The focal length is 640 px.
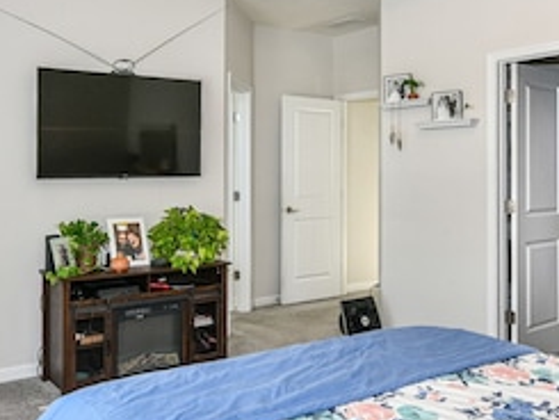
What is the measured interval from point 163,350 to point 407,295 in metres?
1.77

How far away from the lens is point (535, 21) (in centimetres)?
385

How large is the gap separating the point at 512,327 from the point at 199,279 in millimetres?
1957

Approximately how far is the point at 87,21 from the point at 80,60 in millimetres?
253

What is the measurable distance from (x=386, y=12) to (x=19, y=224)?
292 centimetres

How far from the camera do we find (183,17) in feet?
14.0

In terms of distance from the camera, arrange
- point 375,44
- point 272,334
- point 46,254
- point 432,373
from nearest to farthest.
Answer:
point 432,373, point 46,254, point 272,334, point 375,44

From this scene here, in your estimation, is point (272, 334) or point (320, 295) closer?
point (272, 334)

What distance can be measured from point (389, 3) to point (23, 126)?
267 centimetres

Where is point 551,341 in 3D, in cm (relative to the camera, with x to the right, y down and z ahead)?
(176, 85, 460)

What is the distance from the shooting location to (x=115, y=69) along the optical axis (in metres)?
3.97

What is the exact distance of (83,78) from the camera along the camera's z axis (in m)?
3.78

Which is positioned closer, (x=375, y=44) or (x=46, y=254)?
(x=46, y=254)

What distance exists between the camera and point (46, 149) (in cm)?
370

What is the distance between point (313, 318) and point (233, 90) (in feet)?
6.58

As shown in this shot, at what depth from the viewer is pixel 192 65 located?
4.36 metres

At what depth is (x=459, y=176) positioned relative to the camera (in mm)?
4303

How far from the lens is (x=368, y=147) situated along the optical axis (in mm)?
6605

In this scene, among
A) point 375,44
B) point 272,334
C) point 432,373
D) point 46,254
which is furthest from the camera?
point 375,44

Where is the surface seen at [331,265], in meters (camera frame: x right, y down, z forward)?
(0.45, 0.51, 6.22)

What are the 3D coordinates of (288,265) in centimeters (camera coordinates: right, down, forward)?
(4, 48, 584)

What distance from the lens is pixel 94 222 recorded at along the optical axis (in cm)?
399

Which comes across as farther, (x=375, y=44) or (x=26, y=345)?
(x=375, y=44)
